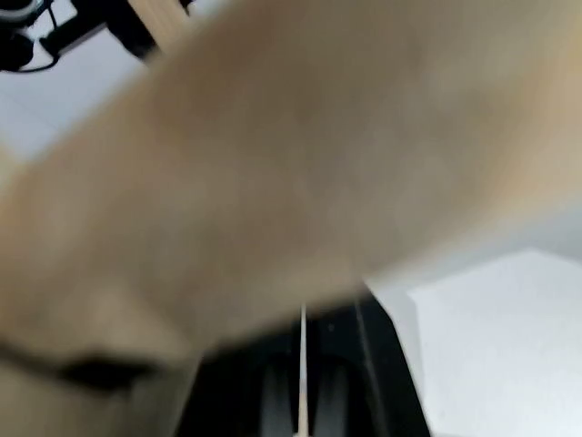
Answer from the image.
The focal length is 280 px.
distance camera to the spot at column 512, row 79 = 7.7 cm.
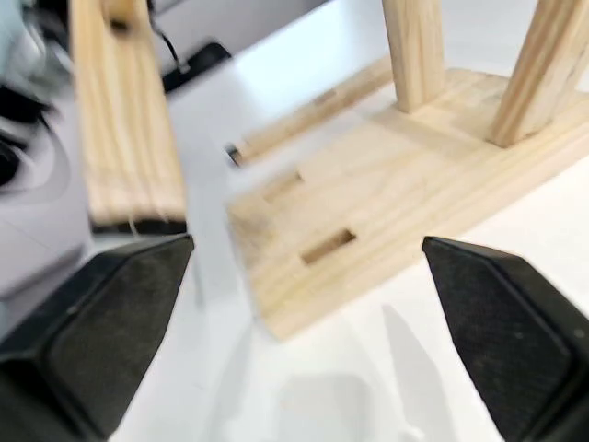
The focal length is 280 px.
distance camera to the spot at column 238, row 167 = 35.4 cm.
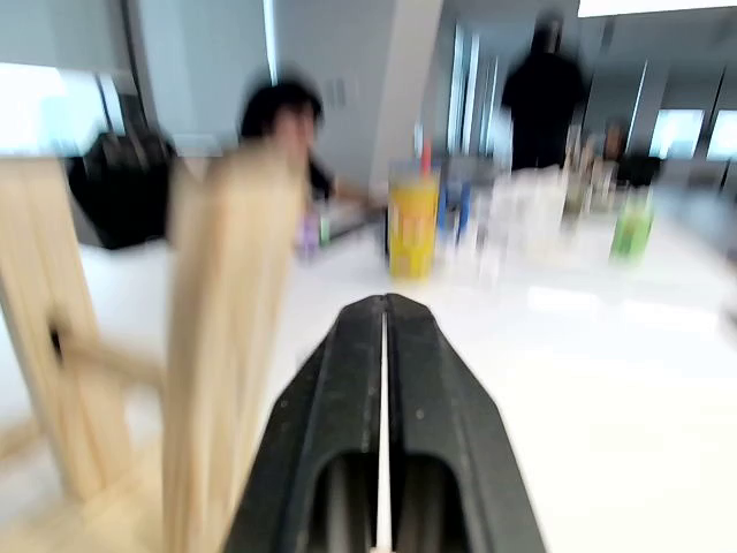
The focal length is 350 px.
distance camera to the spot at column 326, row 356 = 7.0 cm.
